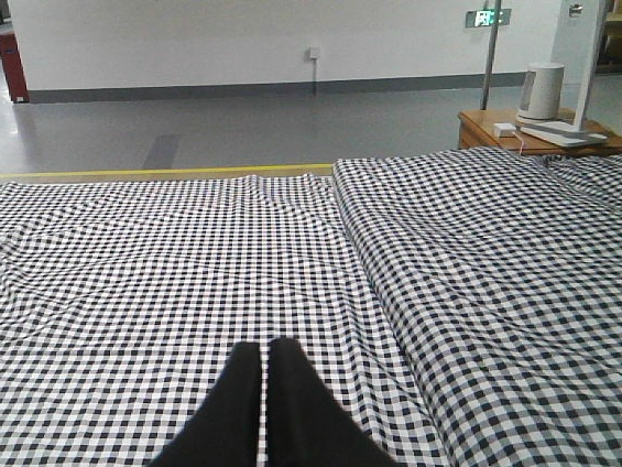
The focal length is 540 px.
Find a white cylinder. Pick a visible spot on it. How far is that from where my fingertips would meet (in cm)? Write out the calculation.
Where the fingertips would meet: at (268, 378), depth ~ 12.0 cm
White cylinder: at (539, 101), depth ~ 189.4 cm
Ahead = object depth - fingertip depth = 189.4 - 12.0 = 177.4 cm
Right of the fingertips ~ 93.4 cm
Down from the fingertips ~ -51.2 cm
Straight-line distance = sqrt(ahead**2 + right**2 + down**2) = sqrt(177.4**2 + 93.4**2 + (-51.2)**2) = 206.9 cm
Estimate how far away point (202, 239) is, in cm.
119.1
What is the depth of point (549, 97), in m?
1.88
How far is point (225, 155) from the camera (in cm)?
346.1
